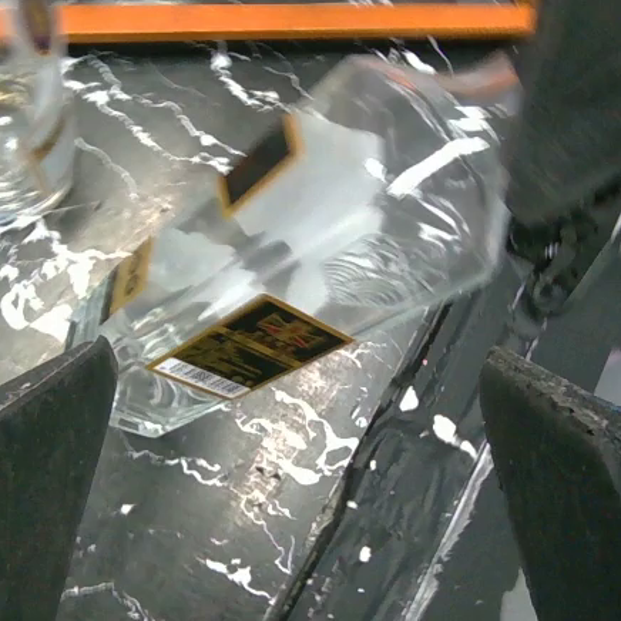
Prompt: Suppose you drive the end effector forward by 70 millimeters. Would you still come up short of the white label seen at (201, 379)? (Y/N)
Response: N

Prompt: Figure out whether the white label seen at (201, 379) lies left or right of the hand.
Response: left

